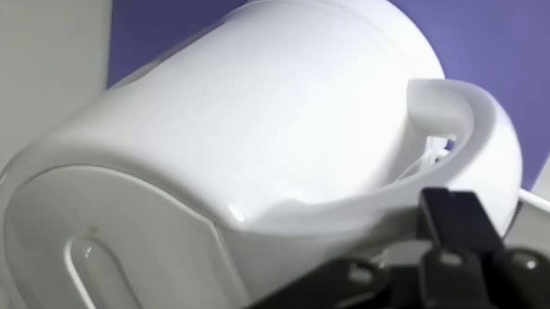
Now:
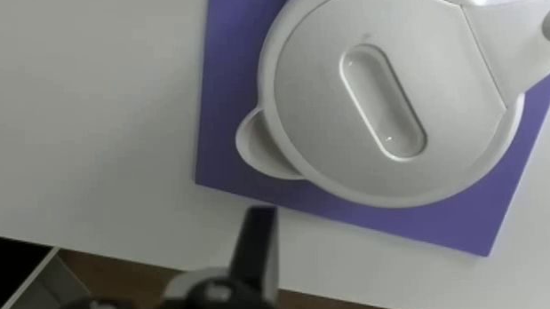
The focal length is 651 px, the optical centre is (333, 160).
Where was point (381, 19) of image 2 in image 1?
[114, 215]
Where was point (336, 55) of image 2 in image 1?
[61, 238]
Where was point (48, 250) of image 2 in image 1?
hidden
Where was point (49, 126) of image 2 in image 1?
out of view
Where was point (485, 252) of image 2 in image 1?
out of view
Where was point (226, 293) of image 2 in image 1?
on the gripper
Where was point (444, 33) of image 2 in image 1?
[193, 252]
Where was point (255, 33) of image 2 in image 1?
hidden
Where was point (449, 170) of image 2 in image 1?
out of view
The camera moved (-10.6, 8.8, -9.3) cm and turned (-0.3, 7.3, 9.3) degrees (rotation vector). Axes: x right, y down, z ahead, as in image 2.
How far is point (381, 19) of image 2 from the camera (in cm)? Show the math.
In image 1: (114, 215)
Lens distortion: small
Corrected for the turn = (114, 215) rotated by (0.3, -7.3, -9.3) degrees = (30, 258)
Disparity in x = 30 - 381 = -351 px
Pixels from centre = 30 - 333 = -303 px
Depth = (focal length * move right - pixels from centre * move ahead) / disparity = (651 * (-10.6) - (-303) * (-9.3)) / (-351) = (-6900.6 - 2817.9) / (-351) = -9718.5 / (-351) = 27.7 cm
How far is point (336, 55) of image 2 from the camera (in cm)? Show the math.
In image 1: (61, 238)
Lens distortion: small
Corrected for the turn = (61, 238) rotated by (0.3, -7.3, -9.3) degrees = (-24, 292)
Disparity in x = -24 - 336 = -360 px
Pixels from centre = -24 - 333 = -357 px
Depth = (focal length * move right - pixels from centre * move ahead) / disparity = (651 * (-10.6) - (-357) * (-9.3)) / (-360) = (-6900.6 - 3320.1) / (-360) = -10220.7 / (-360) = 28.4 cm
